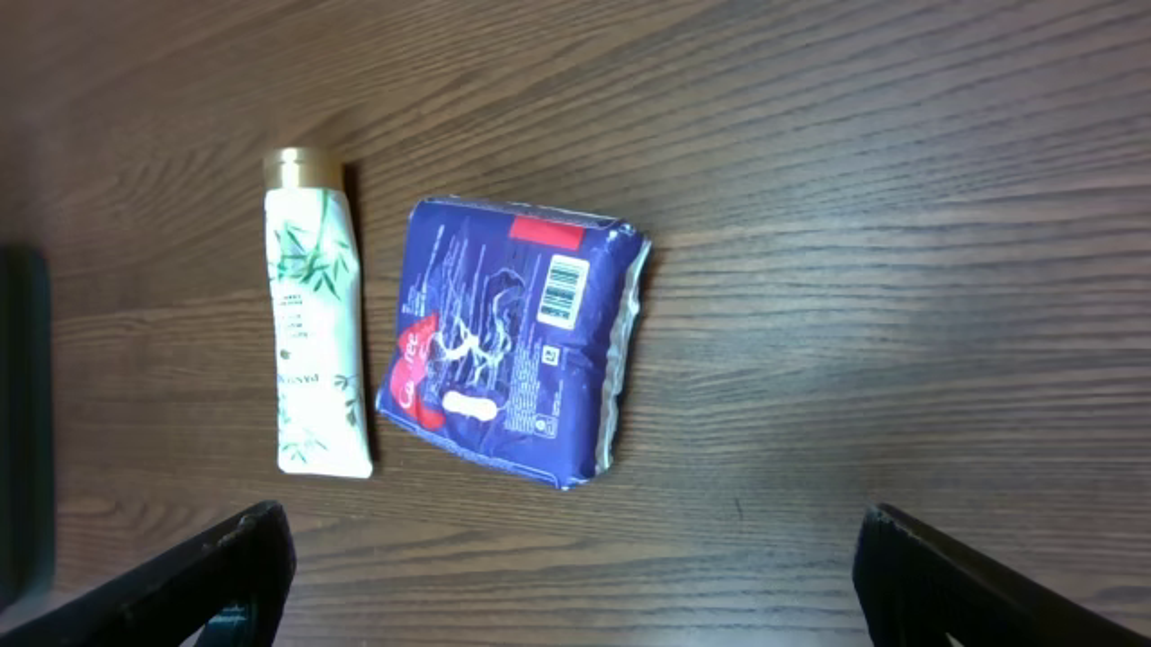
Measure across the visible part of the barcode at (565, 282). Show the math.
Actual size: about 3.2 cm
Endpoints: (555, 324), (571, 258)
Size in pixels = sqrt((571 - 555)^2 + (324 - 258)^2) = 68 px
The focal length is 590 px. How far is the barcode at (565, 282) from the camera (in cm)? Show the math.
Distance = focal length * actual size / size in pixels = 590 * 3.2 / 68 = 27.8 cm
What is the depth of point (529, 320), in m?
0.280
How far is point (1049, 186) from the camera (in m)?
0.249
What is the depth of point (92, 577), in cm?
51.1
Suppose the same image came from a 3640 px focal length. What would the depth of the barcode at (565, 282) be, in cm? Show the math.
Distance = focal length * actual size / size in pixels = 3640 * 3.2 / 68 = 171.3 cm
